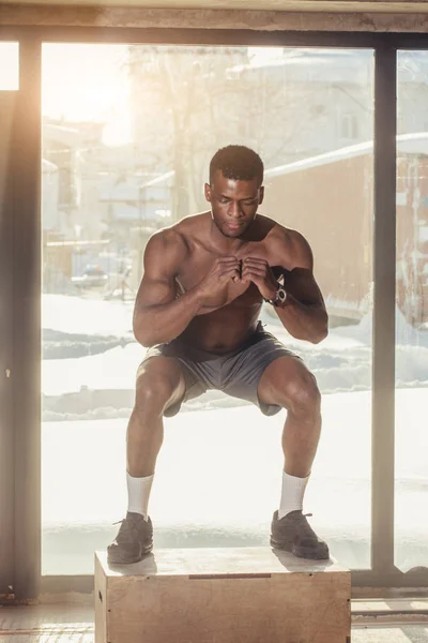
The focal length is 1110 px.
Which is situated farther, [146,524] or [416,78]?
[416,78]

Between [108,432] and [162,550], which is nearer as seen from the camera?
[162,550]

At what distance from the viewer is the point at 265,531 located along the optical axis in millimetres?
4441

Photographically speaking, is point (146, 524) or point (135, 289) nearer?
point (146, 524)

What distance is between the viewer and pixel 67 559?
4.40 metres

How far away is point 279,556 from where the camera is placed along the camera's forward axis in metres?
3.52

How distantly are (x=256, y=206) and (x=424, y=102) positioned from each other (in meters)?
1.21

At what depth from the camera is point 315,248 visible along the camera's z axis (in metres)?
4.43

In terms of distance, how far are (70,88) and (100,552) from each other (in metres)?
1.84

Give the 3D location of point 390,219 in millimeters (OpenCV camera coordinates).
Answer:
(698, -405, 4418)

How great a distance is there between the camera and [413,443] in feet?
14.7

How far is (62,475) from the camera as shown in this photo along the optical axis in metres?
4.38

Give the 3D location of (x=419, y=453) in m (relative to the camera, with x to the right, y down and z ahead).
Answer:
(0.83, 0.53, 4.48)

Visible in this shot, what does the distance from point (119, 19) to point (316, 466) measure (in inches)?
75.4

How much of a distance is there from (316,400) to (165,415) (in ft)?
1.63

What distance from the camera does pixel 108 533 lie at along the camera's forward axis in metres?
4.42

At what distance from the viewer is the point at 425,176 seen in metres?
4.47

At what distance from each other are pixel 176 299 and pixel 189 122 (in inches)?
41.8

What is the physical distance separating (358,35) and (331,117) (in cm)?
33

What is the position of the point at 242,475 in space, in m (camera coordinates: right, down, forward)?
(0.11, 0.61, 4.43)

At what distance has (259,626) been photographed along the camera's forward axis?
3309mm
